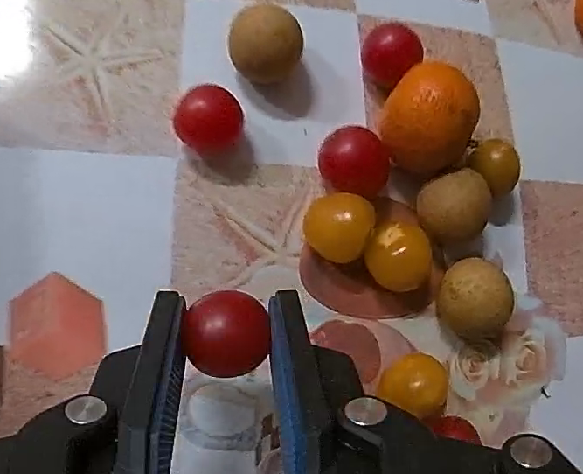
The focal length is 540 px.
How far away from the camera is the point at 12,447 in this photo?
2.72 inches

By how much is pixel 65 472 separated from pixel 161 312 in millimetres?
49

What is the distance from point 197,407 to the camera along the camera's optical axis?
157 millimetres

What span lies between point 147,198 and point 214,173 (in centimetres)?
2.3

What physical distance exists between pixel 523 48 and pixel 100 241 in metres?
0.193

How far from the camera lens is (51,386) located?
0.147m

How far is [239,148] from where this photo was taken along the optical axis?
17.5 cm

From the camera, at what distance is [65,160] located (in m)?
0.159

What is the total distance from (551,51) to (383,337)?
0.156 m

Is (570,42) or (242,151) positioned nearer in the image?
(242,151)

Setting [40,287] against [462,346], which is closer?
[40,287]

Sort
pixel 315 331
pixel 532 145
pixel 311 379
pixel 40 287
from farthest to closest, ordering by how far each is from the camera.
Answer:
1. pixel 532 145
2. pixel 315 331
3. pixel 40 287
4. pixel 311 379

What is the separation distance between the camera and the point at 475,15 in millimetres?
212

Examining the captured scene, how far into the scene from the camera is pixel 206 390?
15.9 cm

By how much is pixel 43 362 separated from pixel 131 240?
47 millimetres

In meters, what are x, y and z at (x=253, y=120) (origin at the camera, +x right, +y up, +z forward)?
(-0.012, 0.039, 0.177)

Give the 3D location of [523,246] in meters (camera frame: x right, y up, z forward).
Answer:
(0.090, -0.006, 0.197)

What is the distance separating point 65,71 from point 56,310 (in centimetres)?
8.0

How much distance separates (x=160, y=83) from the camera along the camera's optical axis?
0.561ft

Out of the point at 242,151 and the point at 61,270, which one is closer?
the point at 61,270

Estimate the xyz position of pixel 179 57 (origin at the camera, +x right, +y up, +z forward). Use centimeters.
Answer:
(-3.8, 6.1, 17.4)

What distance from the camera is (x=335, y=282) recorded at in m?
0.175

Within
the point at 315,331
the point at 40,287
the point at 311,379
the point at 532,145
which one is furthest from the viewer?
the point at 532,145
